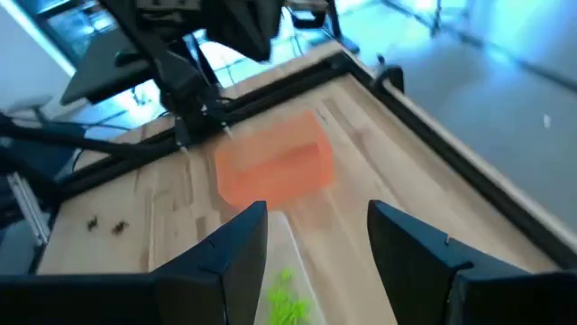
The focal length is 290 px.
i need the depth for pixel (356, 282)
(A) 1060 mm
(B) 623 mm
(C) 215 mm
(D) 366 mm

D

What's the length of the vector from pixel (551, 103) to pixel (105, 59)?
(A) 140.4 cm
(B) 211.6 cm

B

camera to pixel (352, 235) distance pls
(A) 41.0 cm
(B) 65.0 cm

A

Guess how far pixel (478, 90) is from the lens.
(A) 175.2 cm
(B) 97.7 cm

A

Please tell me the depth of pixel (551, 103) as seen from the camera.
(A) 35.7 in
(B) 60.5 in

B

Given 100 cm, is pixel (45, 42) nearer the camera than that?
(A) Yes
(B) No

B

